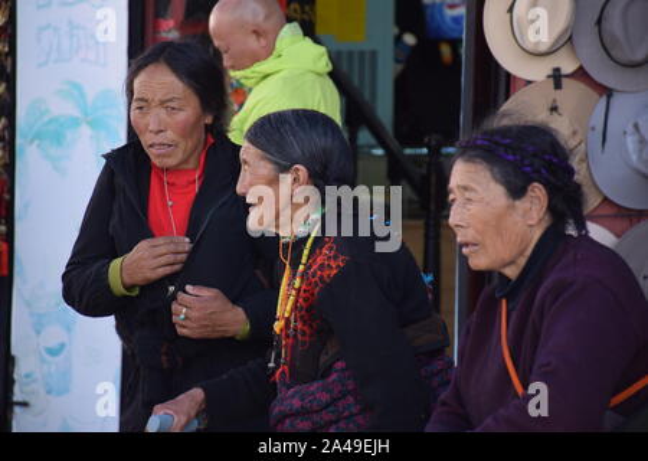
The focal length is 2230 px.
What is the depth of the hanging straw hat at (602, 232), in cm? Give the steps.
Edge pixels: (586, 224), (617, 242)
Real size: about 10.9 cm
Size in the image = sqrt((617 - 586)^2 + (242 - 224)^2) = 36 px
Distance = focal length * real size / size in the image = 2230 * 10.9 / 36 = 675.2 cm
